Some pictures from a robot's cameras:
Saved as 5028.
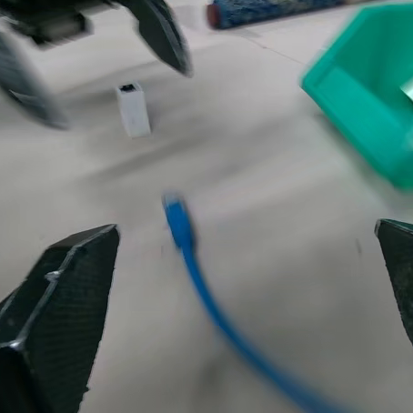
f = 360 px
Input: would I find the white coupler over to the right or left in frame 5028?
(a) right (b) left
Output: (b) left
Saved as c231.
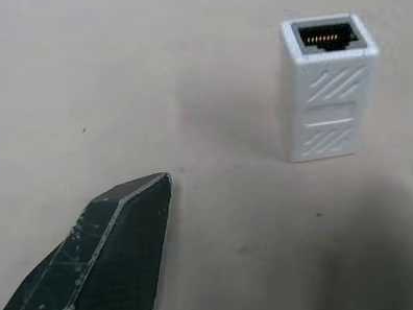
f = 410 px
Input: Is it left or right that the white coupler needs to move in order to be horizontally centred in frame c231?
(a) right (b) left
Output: (b) left
